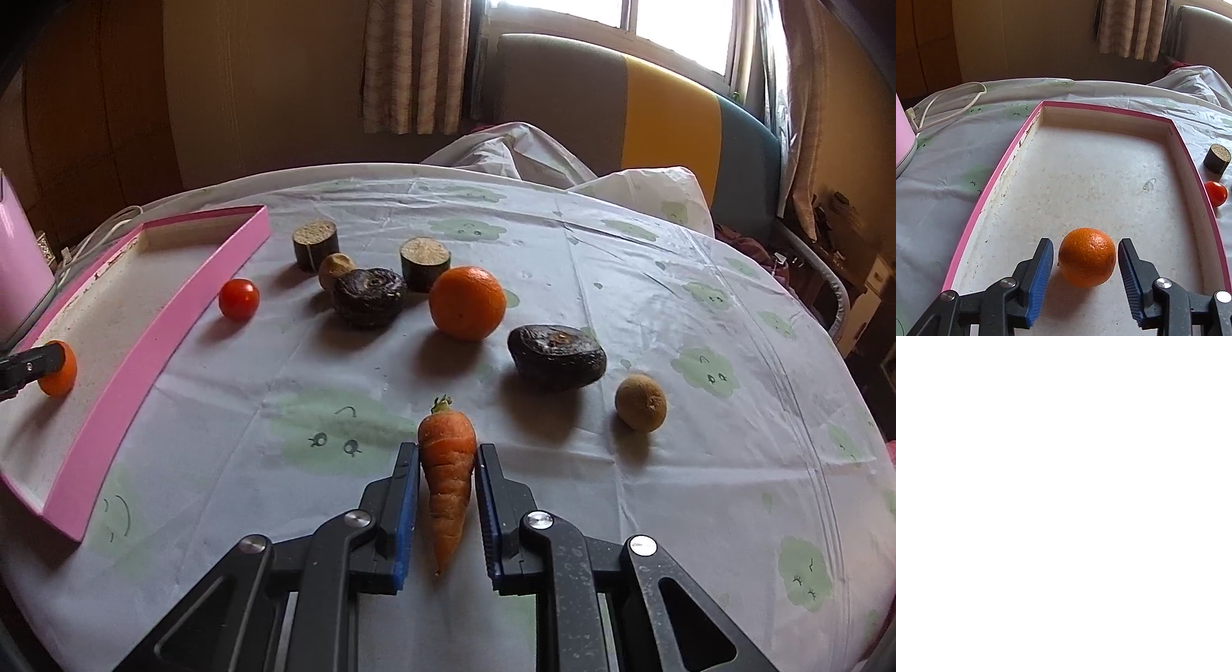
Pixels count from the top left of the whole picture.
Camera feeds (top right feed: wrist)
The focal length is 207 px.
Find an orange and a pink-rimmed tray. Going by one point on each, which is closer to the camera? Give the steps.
Orange: pixel (1087, 257), depth: about 11.0 cm
Pink-rimmed tray: pixel (1009, 156), depth: about 19.0 cm
Depths: 11.0 < 19.0
Answer: orange
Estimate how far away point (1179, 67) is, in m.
0.645
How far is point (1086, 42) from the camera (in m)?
0.981
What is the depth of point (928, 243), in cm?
14.6
